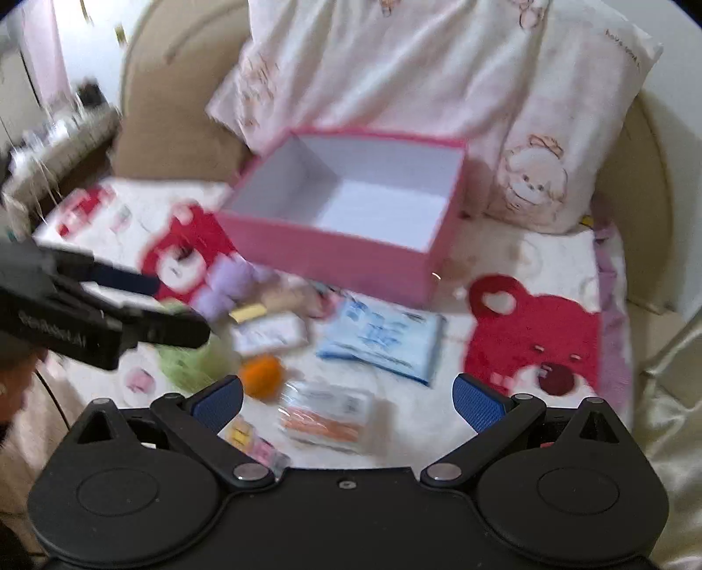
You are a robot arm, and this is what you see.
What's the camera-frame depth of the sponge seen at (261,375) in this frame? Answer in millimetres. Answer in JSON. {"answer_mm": 325}
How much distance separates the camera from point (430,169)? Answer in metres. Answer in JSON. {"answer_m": 0.432}
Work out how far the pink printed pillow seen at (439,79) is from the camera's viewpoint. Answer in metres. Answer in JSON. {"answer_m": 0.356}
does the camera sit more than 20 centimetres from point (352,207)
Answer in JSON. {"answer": true}
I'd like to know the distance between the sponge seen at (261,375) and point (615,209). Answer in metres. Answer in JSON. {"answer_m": 0.651}
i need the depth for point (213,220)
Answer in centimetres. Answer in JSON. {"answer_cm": 53.7}
